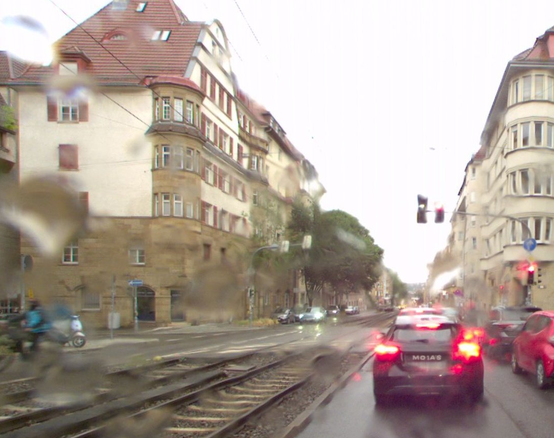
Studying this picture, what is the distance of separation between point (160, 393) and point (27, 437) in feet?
10.3

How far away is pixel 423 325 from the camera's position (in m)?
7.35

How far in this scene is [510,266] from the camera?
2949 centimetres

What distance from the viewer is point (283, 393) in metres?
8.70

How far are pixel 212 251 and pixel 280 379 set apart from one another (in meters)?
30.9

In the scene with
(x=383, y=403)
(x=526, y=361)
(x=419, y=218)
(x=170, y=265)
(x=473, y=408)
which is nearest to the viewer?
(x=473, y=408)

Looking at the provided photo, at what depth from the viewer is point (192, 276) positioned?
127 feet

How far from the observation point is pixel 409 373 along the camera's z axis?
694 centimetres

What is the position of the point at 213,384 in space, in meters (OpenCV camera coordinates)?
(-1.28, 3.45, 10.82)

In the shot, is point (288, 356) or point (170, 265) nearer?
point (288, 356)

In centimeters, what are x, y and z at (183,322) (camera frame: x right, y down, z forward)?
(-631, 742, 3799)

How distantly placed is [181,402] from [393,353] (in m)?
3.66

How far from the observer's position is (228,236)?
149ft

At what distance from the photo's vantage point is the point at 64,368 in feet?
45.4

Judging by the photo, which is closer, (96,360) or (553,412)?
(553,412)

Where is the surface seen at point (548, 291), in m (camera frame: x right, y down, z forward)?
(18.13, 4.48, 30.17)

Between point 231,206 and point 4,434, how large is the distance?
132ft

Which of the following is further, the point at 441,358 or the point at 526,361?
the point at 526,361

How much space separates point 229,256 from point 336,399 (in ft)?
124

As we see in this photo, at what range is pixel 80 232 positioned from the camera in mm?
39802

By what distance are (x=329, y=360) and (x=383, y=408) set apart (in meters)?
8.21

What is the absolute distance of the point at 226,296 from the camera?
148 ft

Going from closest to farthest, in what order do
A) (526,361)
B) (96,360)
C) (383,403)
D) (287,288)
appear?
(383,403), (526,361), (96,360), (287,288)
